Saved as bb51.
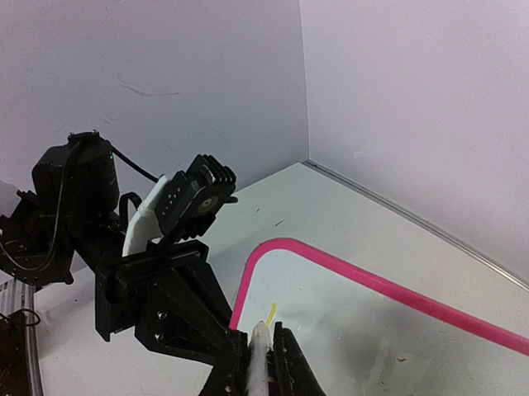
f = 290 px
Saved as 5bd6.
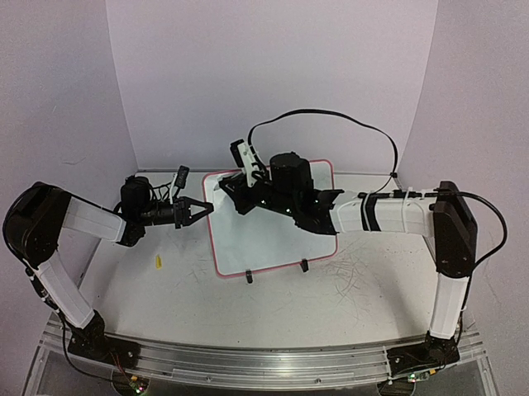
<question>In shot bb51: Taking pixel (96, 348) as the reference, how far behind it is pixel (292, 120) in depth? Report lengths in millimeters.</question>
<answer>Depth difference is 341 mm.</answer>
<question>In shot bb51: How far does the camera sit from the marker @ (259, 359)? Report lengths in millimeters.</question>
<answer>Looks like 78 mm.</answer>
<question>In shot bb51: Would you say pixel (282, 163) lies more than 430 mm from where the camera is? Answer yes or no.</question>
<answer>yes</answer>
